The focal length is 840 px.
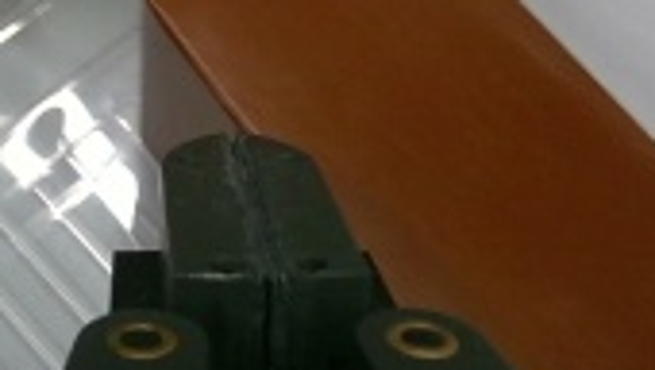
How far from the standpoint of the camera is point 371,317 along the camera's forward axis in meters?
0.08

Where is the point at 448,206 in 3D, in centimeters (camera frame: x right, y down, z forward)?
(1.6, 0.3, 12.1)

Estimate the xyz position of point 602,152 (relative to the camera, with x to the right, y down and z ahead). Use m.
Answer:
(0.038, -0.005, 0.129)

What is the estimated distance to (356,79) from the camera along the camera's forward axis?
12.6 centimetres

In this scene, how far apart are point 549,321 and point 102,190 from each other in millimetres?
89

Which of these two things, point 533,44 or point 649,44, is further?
point 649,44

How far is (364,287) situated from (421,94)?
0.05m

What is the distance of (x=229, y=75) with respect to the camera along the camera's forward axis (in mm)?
122

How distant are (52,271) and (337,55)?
7.2 centimetres

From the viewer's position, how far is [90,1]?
0.18m

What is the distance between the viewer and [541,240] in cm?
12.2

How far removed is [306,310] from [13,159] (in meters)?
0.10

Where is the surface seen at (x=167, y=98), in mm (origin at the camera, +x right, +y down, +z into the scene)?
(-25, -14, 129)

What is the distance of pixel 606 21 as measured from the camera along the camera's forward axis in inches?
8.32

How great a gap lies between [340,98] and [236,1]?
0.02 metres

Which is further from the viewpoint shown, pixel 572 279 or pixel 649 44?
pixel 649 44

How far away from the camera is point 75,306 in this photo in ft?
0.51

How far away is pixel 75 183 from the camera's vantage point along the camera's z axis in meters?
0.17

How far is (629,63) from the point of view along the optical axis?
20.8 cm
